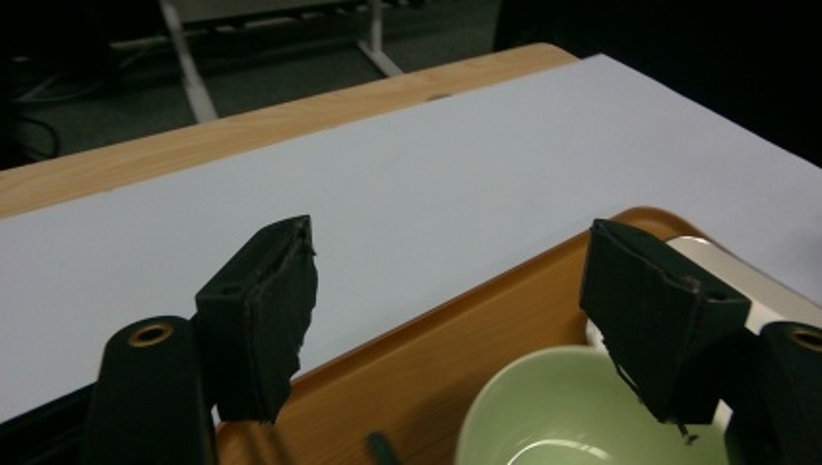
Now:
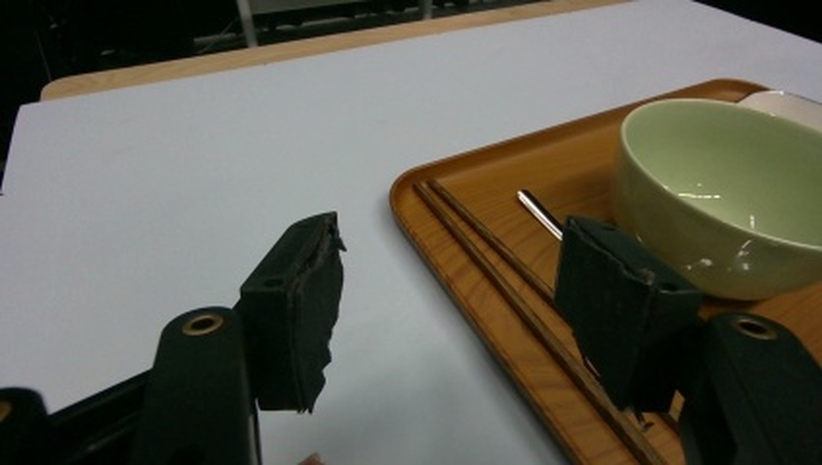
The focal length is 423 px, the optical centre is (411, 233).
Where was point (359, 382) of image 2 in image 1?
out of view
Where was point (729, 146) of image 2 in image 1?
[625, 399]
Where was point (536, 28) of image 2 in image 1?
[451, 113]
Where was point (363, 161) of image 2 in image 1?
hidden
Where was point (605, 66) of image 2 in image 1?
[521, 177]
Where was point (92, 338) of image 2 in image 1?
out of view
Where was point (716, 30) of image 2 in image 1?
[650, 109]
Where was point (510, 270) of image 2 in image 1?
out of view
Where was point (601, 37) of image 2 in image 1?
[524, 127]
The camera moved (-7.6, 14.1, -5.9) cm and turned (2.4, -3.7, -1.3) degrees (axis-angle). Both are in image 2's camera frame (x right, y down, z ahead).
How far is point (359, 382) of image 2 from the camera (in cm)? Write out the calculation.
In image 1: out of view, so can't triangulate
Depth by eye ≈ 18.5 cm
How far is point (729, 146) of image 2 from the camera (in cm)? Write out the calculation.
In image 1: (625, 399)
Lens distortion: small
Without the rotation = (625, 399) rotated by (-2.4, 3.7, 1.3) degrees = (661, 432)
Disparity in y = 432 - 146 = 286 px
Pixels from centre = 432 - 233 = 199 px
Depth = (focal length * move down - pixels from centre * move ahead) / disparity = (423 * 14.1 - 199 * (-5.9)) / 286 = (5964.3 - (-1174.1)) / 286 = 7138.4 / 286 = 25.0 cm
